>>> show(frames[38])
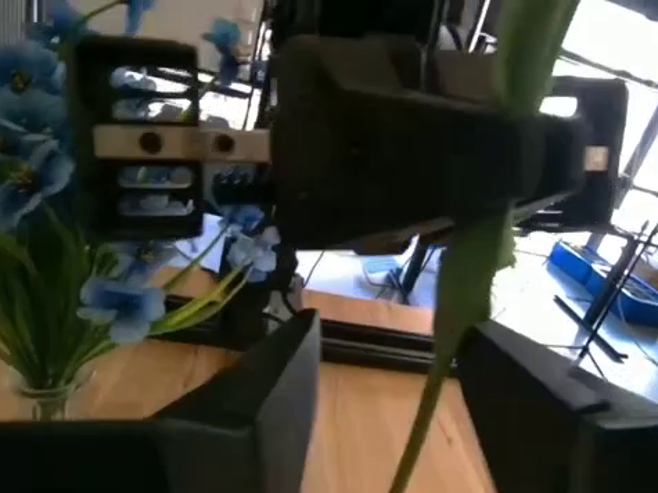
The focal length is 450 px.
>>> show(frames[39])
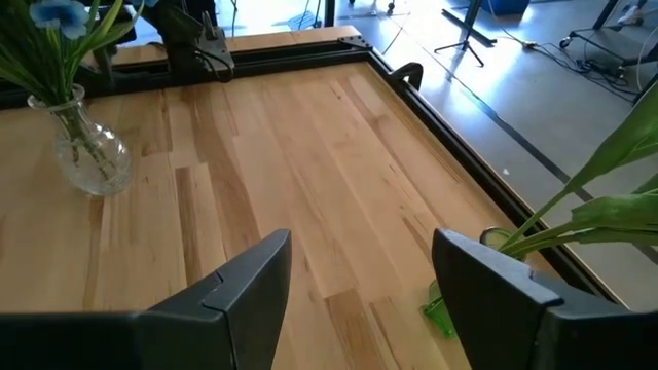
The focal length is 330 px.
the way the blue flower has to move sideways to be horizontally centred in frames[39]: right.
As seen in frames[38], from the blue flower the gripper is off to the right.
